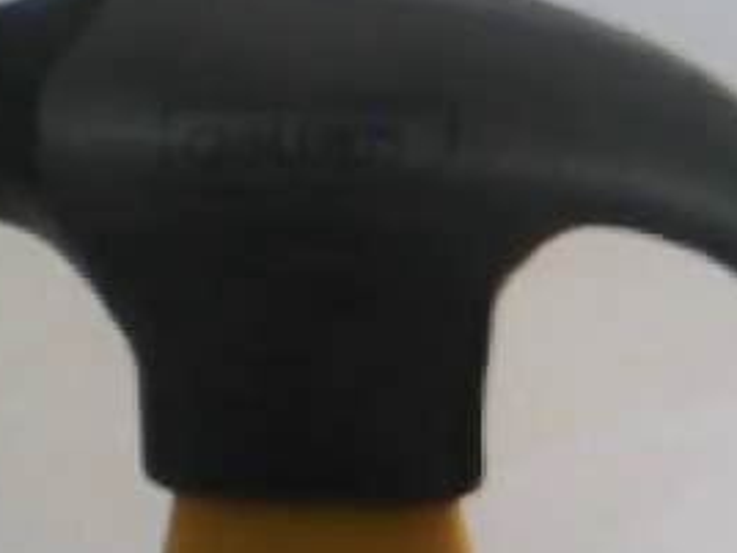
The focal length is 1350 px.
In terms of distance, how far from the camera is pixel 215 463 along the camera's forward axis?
9.0 centimetres

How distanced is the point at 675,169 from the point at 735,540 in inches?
16.48

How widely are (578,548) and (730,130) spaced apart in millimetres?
382

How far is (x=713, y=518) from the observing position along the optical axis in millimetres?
483

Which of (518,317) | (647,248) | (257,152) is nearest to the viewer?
(257,152)

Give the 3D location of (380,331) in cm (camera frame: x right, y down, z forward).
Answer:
(0.1, 0.4, 8.7)

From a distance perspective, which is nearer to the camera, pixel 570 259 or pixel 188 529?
pixel 188 529

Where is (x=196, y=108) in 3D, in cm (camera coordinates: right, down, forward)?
(-1.0, -1.0, 8.2)

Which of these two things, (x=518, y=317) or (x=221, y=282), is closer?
(x=221, y=282)

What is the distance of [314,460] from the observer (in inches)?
3.52

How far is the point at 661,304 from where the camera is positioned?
54.7cm

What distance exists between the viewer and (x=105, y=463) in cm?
41.5

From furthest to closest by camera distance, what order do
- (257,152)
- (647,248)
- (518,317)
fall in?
(647,248) → (518,317) → (257,152)

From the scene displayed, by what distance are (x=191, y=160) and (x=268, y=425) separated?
0.019 metres

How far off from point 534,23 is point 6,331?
37.0cm

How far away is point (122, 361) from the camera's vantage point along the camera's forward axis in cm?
44.2

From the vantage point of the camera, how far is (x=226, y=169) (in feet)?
0.270

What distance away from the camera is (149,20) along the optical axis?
84mm

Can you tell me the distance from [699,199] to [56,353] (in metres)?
0.368

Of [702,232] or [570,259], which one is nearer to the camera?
[702,232]

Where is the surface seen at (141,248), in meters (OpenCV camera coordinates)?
(-0.014, -0.002, 0.085)

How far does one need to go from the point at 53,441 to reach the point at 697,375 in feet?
0.825

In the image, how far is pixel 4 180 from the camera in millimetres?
86
